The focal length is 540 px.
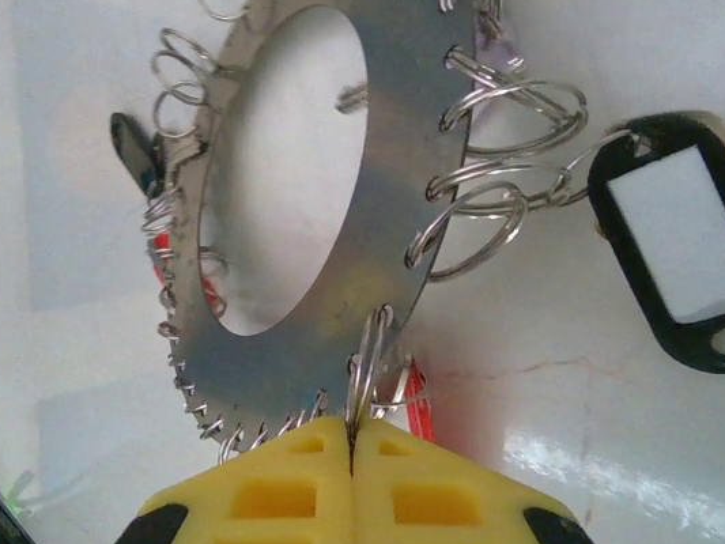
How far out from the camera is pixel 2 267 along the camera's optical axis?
0.365 m

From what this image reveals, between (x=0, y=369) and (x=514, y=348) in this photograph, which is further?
(x=0, y=369)

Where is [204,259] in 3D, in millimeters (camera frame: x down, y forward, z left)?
(-5, 198, 59)

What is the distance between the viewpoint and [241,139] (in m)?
0.182

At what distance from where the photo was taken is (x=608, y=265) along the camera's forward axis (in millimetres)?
112

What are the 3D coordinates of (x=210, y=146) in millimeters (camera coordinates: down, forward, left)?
(-46, 192, 55)

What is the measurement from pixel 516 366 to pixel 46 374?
31.2cm

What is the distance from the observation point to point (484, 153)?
0.116 m

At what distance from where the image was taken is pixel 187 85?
19.9 centimetres

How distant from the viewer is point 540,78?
11.6cm

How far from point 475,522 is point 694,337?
0.061m

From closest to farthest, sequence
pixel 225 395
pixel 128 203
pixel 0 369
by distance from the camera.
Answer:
pixel 225 395
pixel 128 203
pixel 0 369

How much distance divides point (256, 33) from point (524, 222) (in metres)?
0.108

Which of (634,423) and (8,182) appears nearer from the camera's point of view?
(634,423)

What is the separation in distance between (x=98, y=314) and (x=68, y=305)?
0.038 m

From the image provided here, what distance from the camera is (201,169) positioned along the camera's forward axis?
195mm

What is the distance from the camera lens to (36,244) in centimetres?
31.8

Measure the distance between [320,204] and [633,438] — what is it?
101mm

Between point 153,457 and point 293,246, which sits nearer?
point 293,246

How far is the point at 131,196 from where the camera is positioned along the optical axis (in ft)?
0.774

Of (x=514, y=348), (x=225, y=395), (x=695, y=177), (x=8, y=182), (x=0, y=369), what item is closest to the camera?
(x=695, y=177)

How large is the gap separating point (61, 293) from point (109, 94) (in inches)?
4.91

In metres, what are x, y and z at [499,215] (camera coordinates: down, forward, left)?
(-0.013, 0.120, -0.031)
